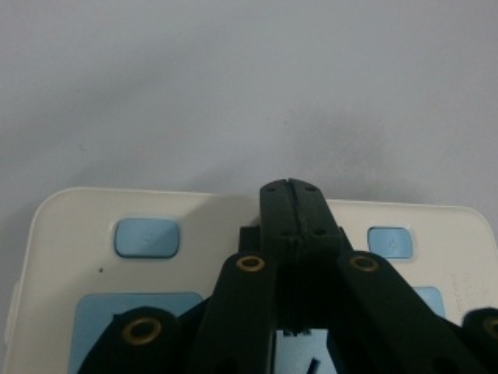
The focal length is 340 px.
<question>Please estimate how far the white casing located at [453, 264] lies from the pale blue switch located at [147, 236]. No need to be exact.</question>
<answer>113 millimeters.</answer>
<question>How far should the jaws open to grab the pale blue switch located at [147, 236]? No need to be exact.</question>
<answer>12 millimeters.</answer>
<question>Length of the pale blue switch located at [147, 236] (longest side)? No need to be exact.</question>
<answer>18 millimeters.</answer>
